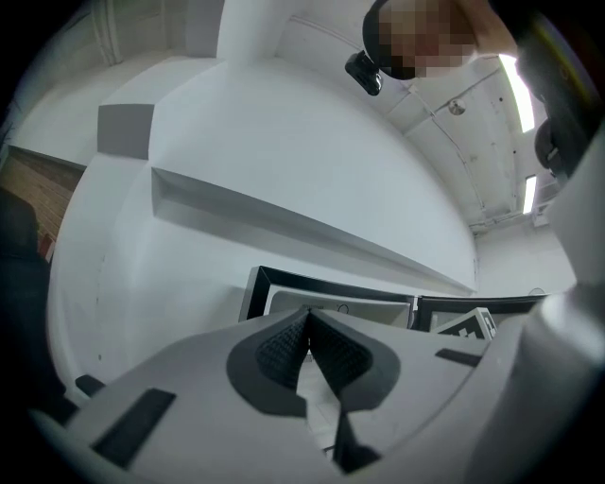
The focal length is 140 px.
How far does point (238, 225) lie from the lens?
0.610m

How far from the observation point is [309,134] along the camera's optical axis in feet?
2.168

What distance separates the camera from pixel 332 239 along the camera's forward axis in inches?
30.33

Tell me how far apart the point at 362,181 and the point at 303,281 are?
29.30 inches

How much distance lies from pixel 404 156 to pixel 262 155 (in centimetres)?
144.2

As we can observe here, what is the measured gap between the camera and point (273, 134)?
56.7 cm

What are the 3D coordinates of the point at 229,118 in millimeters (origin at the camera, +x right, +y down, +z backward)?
(-345, -563, -491)

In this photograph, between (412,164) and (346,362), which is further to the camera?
(412,164)

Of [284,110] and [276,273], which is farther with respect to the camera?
[284,110]

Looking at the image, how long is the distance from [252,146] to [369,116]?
1.275m

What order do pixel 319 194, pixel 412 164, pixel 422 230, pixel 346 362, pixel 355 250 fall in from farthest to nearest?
pixel 412 164 > pixel 422 230 > pixel 355 250 > pixel 319 194 > pixel 346 362

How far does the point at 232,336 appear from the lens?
63 millimetres

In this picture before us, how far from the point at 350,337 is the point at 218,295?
62.1 cm

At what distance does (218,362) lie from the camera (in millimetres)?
42

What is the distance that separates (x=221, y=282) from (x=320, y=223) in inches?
19.22

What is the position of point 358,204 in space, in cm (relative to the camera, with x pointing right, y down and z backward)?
(27.9, -18.5, -69.2)

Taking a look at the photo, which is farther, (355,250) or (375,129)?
(375,129)

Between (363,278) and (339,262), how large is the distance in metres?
0.217

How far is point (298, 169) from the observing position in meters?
0.581

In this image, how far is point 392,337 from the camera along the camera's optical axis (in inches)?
2.37

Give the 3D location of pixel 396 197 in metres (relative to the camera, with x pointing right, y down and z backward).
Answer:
(0.655, -0.310, -0.889)

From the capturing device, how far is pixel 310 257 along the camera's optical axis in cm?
73.0

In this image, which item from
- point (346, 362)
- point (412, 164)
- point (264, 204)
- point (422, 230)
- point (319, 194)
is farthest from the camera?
point (412, 164)
